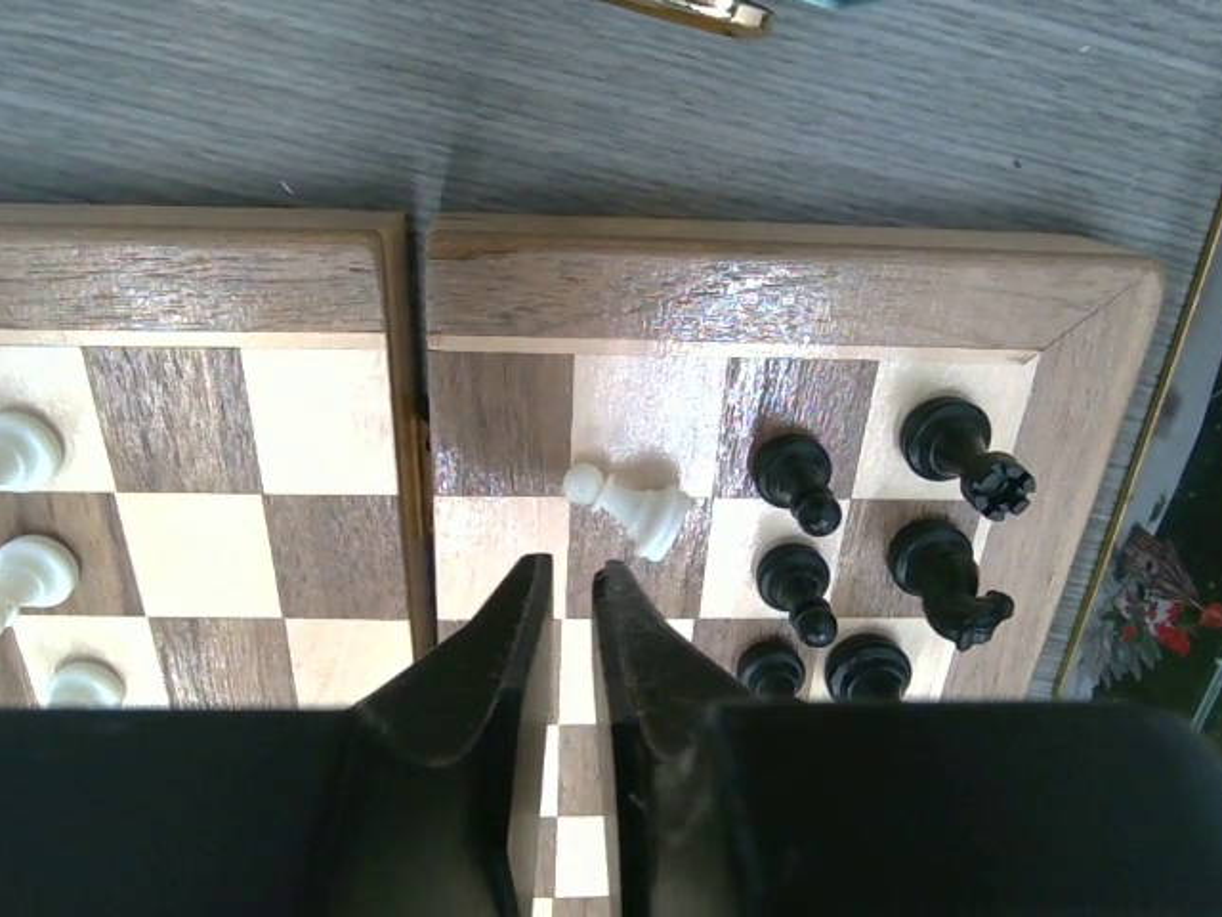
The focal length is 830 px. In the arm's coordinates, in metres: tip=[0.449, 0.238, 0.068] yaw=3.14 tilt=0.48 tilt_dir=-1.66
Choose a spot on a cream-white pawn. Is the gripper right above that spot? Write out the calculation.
Cream-white pawn: pixel (12, 463)
Going straight down, the gripper lands at: (563, 509)
Gap right in the image ≈ -0.103 m
Gap up in the image ≈ 0.017 m
Image right, in the arm's axes = (cos(yaw), sin(yaw)) = (cos(3.14), sin(3.14)) = (-1.000, 0.002)
Image up, in the arm's axes = (-sin(yaw), cos(yaw)) = (-0.002, -1.000)
Move = gap right × image right + gap up × image up = -0.103 × (-1.000, 0.002) + 0.017 × (-0.002, -1.000) = (0.103, -0.017) m
Goal = tip + move = (0.449, 0.238) + (0.103, -0.017) = (0.552, 0.221) m
Distance to move = √(0.103² + (-0.017)²) = 0.104 m
Lined up (within 0.02 m)? 0.104 ≥ 0.02, so no
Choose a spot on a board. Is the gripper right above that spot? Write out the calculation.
Board: pixel (163, 325)
Going straight down, the gripper lands at: (563, 509)
Gap right in the image ≈ -0.073 m
Gap up in the image ≈ 0.041 m
Image right, in the arm's axes = (cos(yaw), sin(yaw)) = (cos(3.14), sin(3.14)) = (-1.000, 0.002)
Image up, in the arm's axes = (-sin(yaw), cos(yaw)) = (-0.002, -1.000)
Move = gap right × image right + gap up × image up = -0.073 × (-1.000, 0.002) + 0.041 × (-0.002, -1.000) = (0.073, -0.041) m
Goal = tip + move = (0.449, 0.238) + (0.073, -0.041) = (0.522, 0.197) m
Distance to move = √(0.073² + (-0.041)²) = 0.084 m
Lined up (within 0.02 m)? 0.084 ≥ 0.02, so no
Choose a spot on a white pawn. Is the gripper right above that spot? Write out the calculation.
White pawn: pixel (652, 511)
Going straight down, the gripper lands at: (563, 509)
Gap right in the image ≈ 0.017 m
Gap up in the image ≈ 0.004 m
Image right, in the arm's axes = (cos(yaw), sin(yaw)) = (cos(3.14), sin(3.14)) = (-1.000, 0.002)
Image up, in the arm's axes = (-sin(yaw), cos(yaw)) = (-0.002, -1.000)
Move = gap right × image right + gap up × image up = 0.017 × (-1.000, 0.002) + 0.004 × (-0.002, -1.000) = (-0.017, -0.004) m
Goal = tip + move = (0.449, 0.238) + (-0.017, -0.004) = (0.432, 0.234) m
Distance to move = √((-0.017)² + (-0.004)²) = 0.017 m
Lined up (within 0.02 m)? 0.017 < 0.02, so yes
